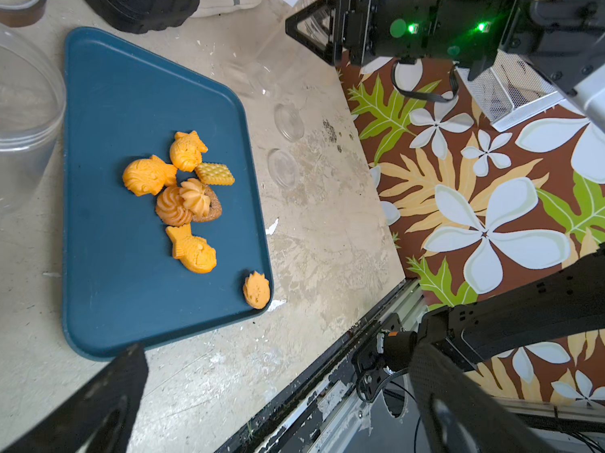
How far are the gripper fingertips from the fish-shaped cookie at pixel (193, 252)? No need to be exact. 210 millimeters
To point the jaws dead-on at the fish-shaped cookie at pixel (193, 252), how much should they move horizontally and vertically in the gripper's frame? 90 millimeters to the left, 79 millimeters down
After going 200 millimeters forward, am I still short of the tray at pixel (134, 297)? No
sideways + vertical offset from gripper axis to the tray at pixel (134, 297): 132 millimeters to the left, 92 millimeters down
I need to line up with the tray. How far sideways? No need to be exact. 132 millimeters to the left
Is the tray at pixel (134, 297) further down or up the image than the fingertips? Up
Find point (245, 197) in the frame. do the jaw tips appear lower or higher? Lower
